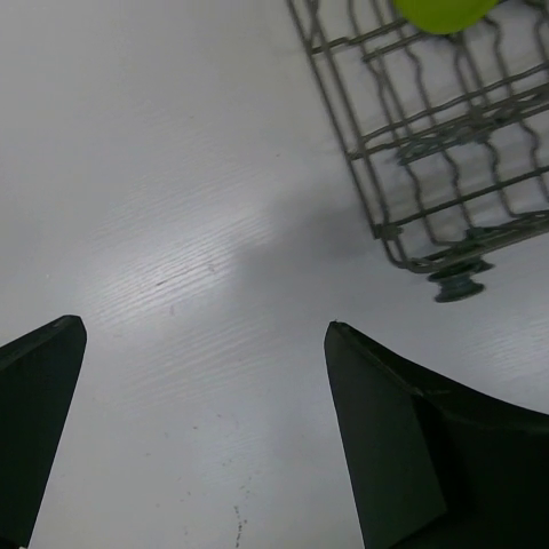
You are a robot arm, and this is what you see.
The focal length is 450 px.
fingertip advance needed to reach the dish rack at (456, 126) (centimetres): 22.1
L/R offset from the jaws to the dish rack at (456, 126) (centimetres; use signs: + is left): -18.3
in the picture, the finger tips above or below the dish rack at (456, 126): below
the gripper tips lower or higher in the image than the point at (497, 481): higher
